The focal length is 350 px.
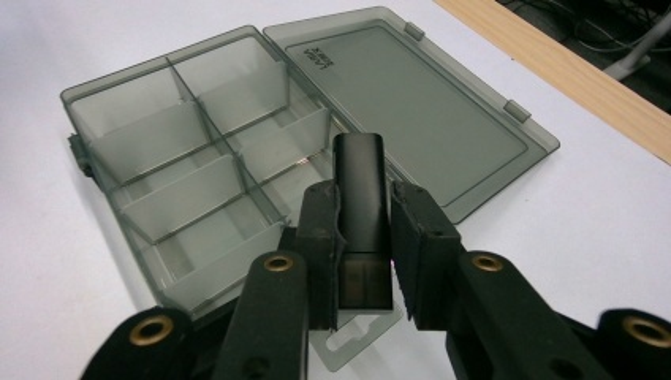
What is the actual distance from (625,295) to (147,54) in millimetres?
382

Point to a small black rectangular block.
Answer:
[363, 208]

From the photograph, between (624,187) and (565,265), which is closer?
(565,265)

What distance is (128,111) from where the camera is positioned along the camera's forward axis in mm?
226

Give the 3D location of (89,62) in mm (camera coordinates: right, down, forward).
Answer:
(-197, -102, 274)

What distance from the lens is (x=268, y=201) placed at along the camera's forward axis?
0.590 feet

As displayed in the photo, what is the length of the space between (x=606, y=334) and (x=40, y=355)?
22.9cm

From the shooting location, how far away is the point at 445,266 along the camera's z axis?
0.242 feet

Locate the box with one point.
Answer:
(182, 173)

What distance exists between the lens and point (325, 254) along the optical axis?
2.84 inches

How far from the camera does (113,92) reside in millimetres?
213

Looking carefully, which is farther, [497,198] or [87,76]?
[87,76]

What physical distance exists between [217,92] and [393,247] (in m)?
0.17

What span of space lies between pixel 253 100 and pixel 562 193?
22.4 centimetres

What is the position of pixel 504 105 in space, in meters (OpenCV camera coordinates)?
(0.133, -0.066, 0.269)

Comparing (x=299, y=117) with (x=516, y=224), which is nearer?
(x=516, y=224)

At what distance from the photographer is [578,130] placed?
0.27m

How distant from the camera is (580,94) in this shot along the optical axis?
0.996 feet

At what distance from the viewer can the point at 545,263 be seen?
21.2cm

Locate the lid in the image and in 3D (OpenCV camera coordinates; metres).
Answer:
(404, 102), at (0.054, -0.068, 0.268)
